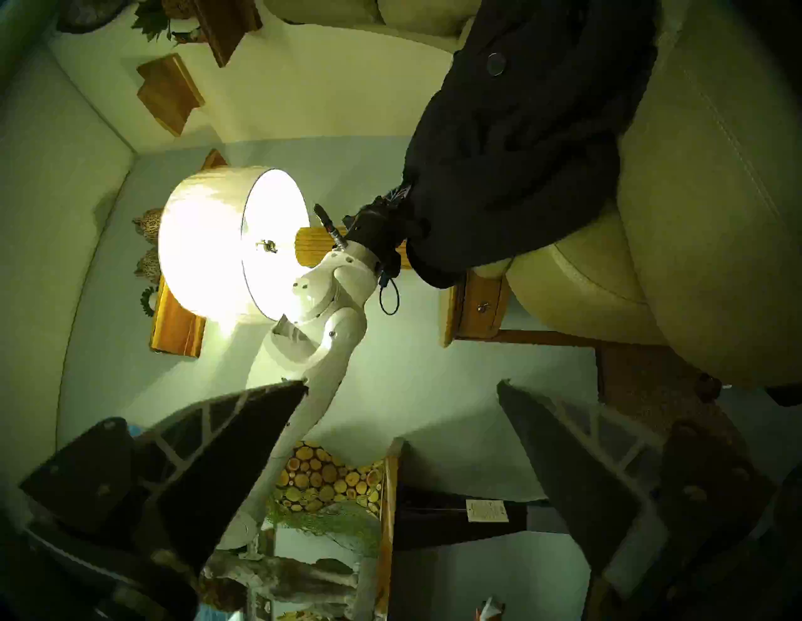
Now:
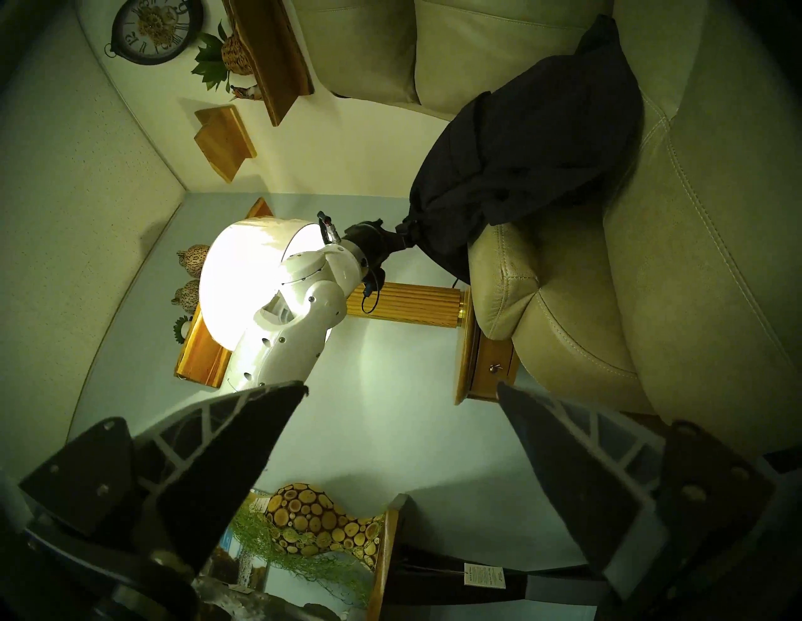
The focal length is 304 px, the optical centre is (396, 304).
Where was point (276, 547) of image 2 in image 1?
[281, 508]
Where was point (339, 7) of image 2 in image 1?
out of view
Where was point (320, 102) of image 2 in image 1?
[270, 37]
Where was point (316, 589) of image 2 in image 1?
[325, 543]
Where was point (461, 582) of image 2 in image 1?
[466, 519]
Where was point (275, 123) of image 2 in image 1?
[221, 63]
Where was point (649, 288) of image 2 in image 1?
[665, 211]
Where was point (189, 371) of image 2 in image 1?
[164, 344]
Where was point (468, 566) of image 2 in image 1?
[469, 502]
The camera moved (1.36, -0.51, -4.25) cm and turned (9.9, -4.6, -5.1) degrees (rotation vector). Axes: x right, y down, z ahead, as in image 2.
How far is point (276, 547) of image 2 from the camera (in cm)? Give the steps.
Match in image 1: (281, 508)
Lens distortion: too large to triangulate
Depth by eye: about 78.4 cm
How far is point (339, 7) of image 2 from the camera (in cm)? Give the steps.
Match in image 1: out of view, so can't triangulate
Depth by eye: about 50.4 cm
